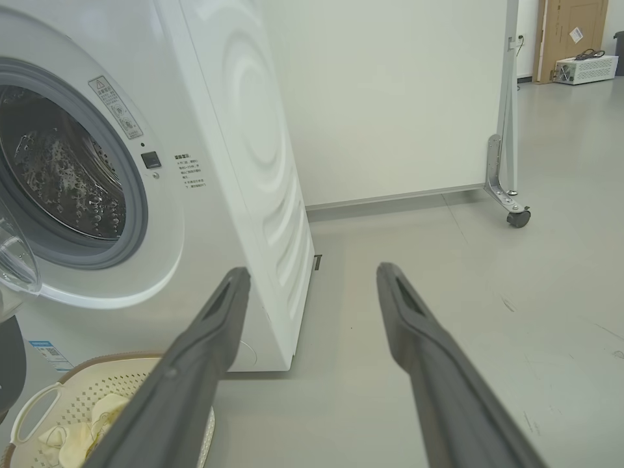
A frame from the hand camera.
Question: How far into the scene is the point at (108, 388), counting from the camera? Tell me briefly.
Answer: Depth: 601 mm.

Question: How far into the scene is the point at (331, 244), counting from the camera? Tell me briefly.
Answer: Depth: 1032 mm.

Question: How far into the scene is the point at (84, 158), counting from the camera? Tell me briefly.
Answer: Depth: 526 mm.

Question: How far into the scene is the point at (290, 382), counting from the camera? Tell me briefly.
Answer: Depth: 627 mm.

